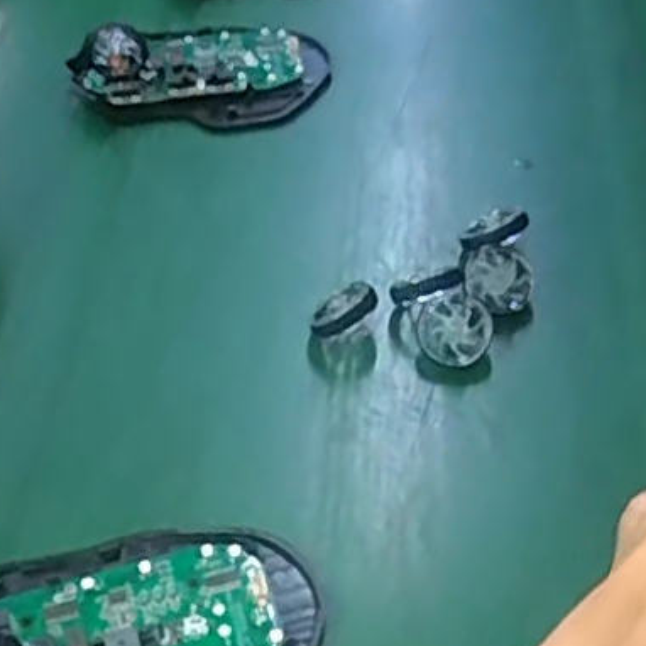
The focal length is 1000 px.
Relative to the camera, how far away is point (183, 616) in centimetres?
28.7

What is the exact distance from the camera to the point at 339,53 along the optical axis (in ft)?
1.65

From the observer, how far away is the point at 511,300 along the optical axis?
36.9 centimetres

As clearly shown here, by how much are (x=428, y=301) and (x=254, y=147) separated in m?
0.14

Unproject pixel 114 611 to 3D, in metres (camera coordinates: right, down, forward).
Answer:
(-0.061, 0.084, 0.289)

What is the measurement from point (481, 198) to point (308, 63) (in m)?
0.12

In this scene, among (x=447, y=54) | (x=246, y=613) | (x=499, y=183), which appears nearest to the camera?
(x=246, y=613)

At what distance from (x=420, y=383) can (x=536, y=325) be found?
0.169 feet

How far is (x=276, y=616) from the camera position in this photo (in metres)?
0.29

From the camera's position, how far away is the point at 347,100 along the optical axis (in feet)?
1.57

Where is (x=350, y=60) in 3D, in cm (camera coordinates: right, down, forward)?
(1.4, -12.8, 50.0)

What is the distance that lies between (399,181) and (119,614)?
0.23 m

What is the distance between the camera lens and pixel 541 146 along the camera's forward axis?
443 mm

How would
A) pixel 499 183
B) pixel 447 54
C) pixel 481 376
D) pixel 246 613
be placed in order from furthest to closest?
pixel 447 54 → pixel 499 183 → pixel 481 376 → pixel 246 613

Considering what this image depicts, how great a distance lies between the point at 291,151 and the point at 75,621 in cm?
24.3

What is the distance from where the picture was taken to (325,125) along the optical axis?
1.527 ft

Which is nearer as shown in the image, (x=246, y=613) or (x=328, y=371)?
(x=246, y=613)

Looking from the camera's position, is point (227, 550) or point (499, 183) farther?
point (499, 183)

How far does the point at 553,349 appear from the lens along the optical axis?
370mm

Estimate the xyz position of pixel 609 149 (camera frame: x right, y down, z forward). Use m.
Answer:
(0.127, -0.077, 0.452)

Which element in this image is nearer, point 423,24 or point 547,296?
point 547,296

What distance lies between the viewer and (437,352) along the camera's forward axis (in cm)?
35.9

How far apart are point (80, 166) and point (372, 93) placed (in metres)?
0.14
